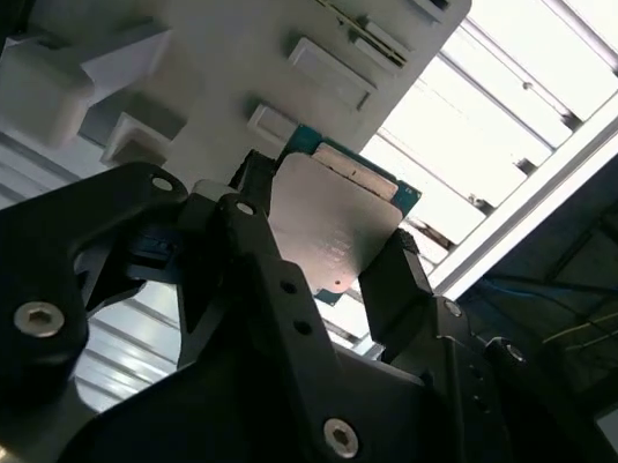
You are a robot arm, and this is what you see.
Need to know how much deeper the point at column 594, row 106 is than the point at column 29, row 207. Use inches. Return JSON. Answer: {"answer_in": 8.9}
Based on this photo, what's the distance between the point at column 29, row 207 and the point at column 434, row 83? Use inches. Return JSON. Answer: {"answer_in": 10.6}
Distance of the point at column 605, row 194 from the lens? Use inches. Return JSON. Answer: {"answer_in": 47.0}
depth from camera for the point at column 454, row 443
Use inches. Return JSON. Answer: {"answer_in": 2.9}
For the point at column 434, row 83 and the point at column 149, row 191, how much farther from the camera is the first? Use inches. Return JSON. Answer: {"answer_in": 7.7}
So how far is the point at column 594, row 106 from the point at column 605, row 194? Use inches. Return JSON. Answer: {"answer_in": 41.8}
